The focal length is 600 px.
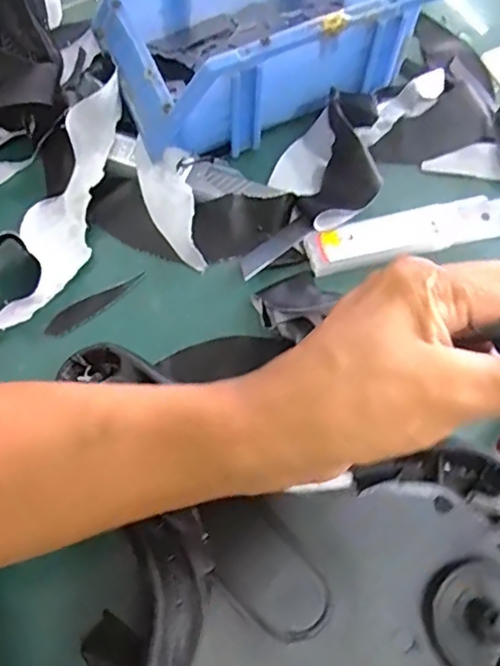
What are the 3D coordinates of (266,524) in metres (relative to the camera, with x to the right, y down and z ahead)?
(0.006, 0.079, 0.254)

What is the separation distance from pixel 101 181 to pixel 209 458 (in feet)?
0.719

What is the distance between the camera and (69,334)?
1.092 feet

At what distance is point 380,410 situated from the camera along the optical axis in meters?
0.192

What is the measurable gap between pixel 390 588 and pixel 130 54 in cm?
32.2

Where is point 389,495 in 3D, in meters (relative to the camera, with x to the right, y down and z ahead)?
(0.056, 0.067, 0.256)

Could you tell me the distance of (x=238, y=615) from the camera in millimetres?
242

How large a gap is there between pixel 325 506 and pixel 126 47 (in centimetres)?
29.1

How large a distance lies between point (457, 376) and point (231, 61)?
208mm

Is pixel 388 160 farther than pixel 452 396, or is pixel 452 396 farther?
pixel 388 160

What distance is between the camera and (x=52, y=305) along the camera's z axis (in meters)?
0.339

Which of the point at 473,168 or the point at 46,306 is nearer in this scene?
the point at 46,306

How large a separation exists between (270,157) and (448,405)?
238 mm

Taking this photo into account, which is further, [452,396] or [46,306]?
[46,306]

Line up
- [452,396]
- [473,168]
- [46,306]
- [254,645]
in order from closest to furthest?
1. [452,396]
2. [254,645]
3. [46,306]
4. [473,168]

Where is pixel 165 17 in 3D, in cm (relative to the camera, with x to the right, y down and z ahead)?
(-5.8, -21.2, 39.9)

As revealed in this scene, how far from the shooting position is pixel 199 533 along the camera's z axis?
0.251 meters

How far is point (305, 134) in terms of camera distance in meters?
0.383

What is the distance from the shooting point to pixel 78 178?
1.181ft

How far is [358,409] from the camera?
191 millimetres

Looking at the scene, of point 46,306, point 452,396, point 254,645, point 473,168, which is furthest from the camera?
point 473,168

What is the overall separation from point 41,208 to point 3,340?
83 millimetres

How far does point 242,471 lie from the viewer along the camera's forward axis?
0.671 feet
